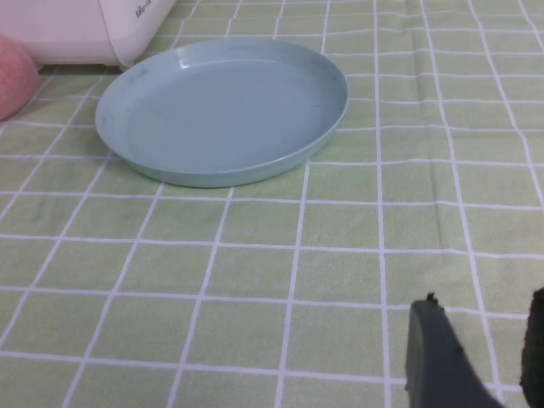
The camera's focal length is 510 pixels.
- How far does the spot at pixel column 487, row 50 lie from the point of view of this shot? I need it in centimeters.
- 44.2 centimeters.
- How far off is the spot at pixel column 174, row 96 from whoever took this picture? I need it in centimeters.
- 42.5 centimeters.
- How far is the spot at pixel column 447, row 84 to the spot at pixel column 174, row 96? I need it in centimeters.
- 22.0 centimeters.
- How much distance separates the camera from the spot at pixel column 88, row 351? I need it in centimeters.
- 25.5 centimeters.
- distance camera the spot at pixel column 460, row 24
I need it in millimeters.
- 483 millimeters.
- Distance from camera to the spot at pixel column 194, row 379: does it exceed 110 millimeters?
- Yes.
